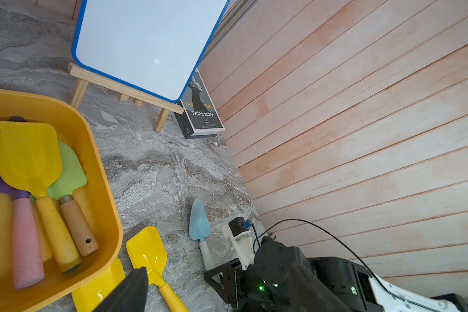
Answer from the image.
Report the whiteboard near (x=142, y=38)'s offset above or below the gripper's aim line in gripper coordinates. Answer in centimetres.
The TCP, moving up or down in the gripper's own frame to center on the whiteboard near (x=142, y=38), needs to go 12.7 cm up.
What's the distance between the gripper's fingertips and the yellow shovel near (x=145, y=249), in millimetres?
The fingertips are 292 mm from the yellow shovel near (x=145, y=249).
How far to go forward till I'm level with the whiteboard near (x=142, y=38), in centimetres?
Around 31.8 cm forward.
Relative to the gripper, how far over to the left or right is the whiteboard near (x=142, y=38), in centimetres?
Probably 13.0 cm to the left.
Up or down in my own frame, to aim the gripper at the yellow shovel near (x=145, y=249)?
In the gripper frame, pointing straight at the yellow shovel near (x=145, y=249) requires the gripper to move down.
